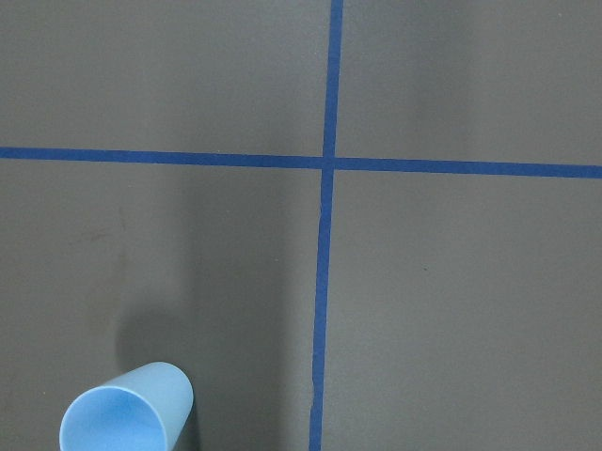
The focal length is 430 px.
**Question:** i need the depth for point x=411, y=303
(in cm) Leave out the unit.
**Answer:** 35.4

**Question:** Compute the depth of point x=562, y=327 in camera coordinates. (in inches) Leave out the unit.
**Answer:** 13.5

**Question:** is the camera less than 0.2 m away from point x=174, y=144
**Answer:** no

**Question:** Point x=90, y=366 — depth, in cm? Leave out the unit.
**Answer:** 37.9

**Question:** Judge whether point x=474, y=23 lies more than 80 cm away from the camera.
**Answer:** no

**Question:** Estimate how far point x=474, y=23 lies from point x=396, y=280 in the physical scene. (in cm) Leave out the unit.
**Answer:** 21.5

